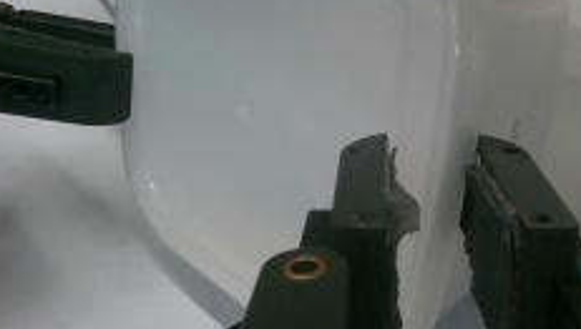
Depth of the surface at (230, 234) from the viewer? 17.5 centimetres
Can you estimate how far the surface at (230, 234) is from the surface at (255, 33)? 6.4 centimetres
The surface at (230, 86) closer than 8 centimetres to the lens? no
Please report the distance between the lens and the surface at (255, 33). 14.5 centimetres
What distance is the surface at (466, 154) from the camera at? 9.6 centimetres
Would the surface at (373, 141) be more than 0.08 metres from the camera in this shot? yes
